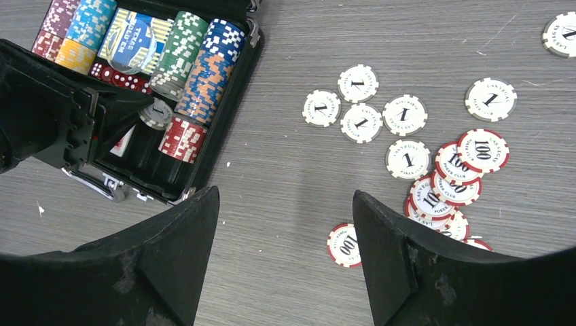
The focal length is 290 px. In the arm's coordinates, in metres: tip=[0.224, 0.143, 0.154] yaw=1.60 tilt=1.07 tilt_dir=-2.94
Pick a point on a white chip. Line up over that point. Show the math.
White chip: pixel (409, 153)
Going straight down, the gripper lands at: (330, 205)
Gap right in the picture ≈ 0.074 m
Gap up in the picture ≈ 0.048 m
Picture right, in the arm's axes = (cos(yaw), sin(yaw)) = (cos(1.60), sin(1.60)) = (-0.029, 1.000)
Picture up, in the arm's axes = (-sin(yaw), cos(yaw)) = (-1.000, -0.029)
Move = gap right × picture right + gap up × picture up = 0.074 × (-0.029, 1.000) + 0.048 × (-1.000, -0.029) = (-0.050, 0.073) m
Target = tip + move = (0.224, 0.143) + (-0.050, 0.073) = (0.174, 0.216) m
Length of the move = √((-0.050)² + 0.073²) = 0.088 m
Lined up already (within 0.02 m)? 0.088 ≥ 0.02, so no
